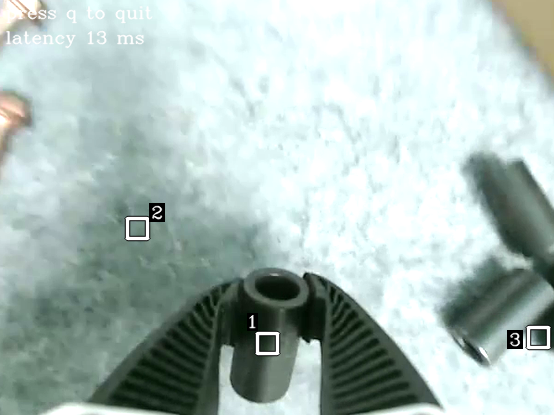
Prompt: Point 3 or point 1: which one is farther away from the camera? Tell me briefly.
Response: Point 3 sits farther back.

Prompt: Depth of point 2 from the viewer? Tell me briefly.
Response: Its depth is about 16.7 centimeters.

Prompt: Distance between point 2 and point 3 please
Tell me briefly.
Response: Approximately 15.6 centimeters.

